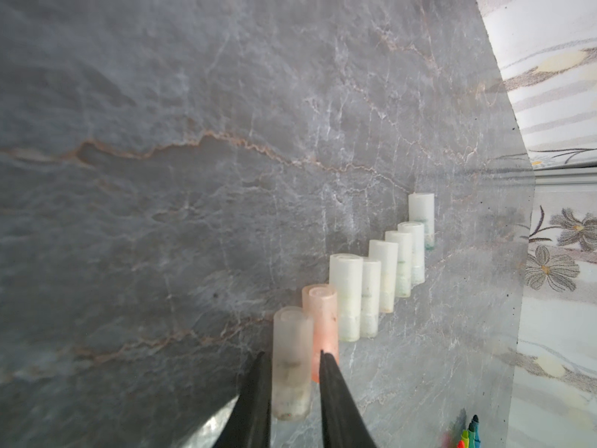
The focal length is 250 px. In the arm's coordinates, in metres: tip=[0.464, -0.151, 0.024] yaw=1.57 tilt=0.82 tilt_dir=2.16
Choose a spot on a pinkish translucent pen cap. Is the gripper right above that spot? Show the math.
Pinkish translucent pen cap: at (318, 294)
Spot straight below the gripper: (295, 366)
Error right in the picture ≈ 0.015 m
Error up in the picture ≈ 0.021 m
Picture right, in the arm's axes = (cos(yaw), sin(yaw)) = (cos(1.57), sin(1.57)) = (0.001, 1.000)
Picture up, in the arm's axes = (-sin(yaw), cos(yaw)) = (-1.000, 0.001)
Move = error right × picture right + error up × picture up = 0.015 × (0.001, 1.000) + 0.021 × (-1.000, 0.001) = (-0.021, 0.015) m
Target = tip + move = (0.464, -0.151) + (-0.021, 0.015) = (0.443, -0.136) m
Distance to move = √((-0.021)² + 0.015²) = 0.026 m
Lined up (within 0.02 m)? 0.026 ≥ 0.02, so no
